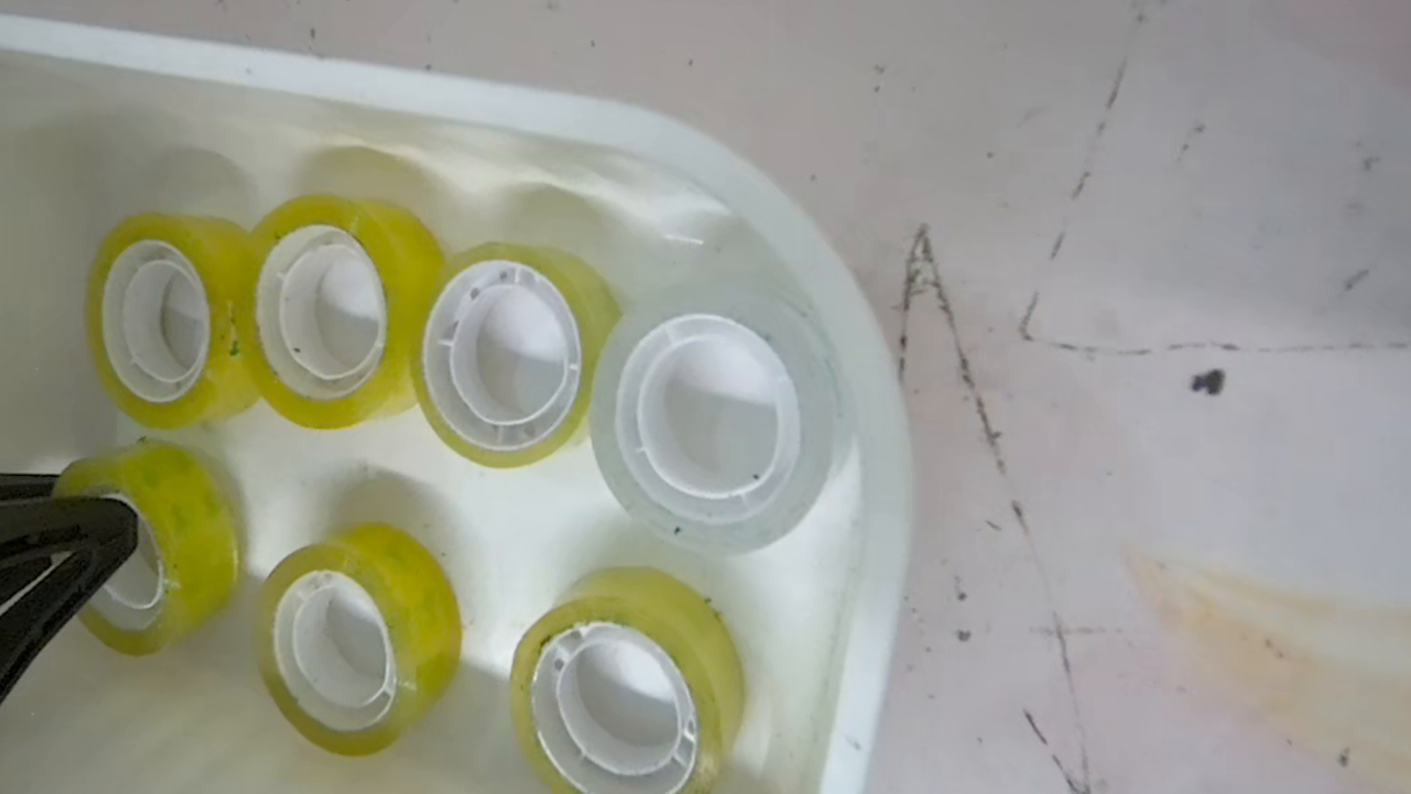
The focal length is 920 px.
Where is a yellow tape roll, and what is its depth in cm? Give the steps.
Position in the image: (617, 695)
Edge pixels: (542, 778), (722, 624)
Size in the image = sqrt((722 - 542)**2 + (778 - 624)**2) = 237 px
Actual size ~ 4.9 cm
Distance = focal length * actual size / size in the image = 920 * 4.9 / 237 = 19.0 cm
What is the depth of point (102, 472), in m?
0.23
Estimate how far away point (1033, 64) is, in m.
0.16
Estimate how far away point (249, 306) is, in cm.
20.8
